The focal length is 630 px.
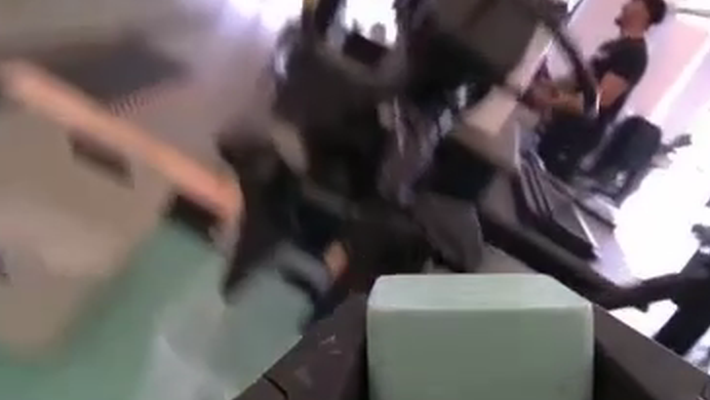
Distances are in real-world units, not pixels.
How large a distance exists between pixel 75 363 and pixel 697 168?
4313mm

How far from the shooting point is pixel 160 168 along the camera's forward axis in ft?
1.814

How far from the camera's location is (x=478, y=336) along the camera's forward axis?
7.9 cm

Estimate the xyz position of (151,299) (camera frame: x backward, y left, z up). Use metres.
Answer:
(-0.518, 0.163, -0.081)

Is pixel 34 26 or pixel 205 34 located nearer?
pixel 34 26

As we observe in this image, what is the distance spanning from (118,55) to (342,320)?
3514 mm

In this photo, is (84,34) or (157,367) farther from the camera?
(84,34)

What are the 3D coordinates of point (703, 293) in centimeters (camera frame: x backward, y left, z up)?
(-55.0, -31.8, -8.5)

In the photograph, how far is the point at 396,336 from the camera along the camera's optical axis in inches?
3.18

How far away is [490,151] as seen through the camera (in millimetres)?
1085

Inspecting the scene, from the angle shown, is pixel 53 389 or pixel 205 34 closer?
pixel 53 389

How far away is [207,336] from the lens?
0.513 m

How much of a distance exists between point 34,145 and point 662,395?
56.3 centimetres

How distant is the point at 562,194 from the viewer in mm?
1270

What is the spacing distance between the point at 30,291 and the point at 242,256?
13.1cm

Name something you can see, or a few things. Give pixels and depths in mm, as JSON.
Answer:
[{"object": "block", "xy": [478, 391], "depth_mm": 79}]

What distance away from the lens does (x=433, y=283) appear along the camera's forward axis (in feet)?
0.316

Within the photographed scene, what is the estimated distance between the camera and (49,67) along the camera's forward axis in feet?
9.209
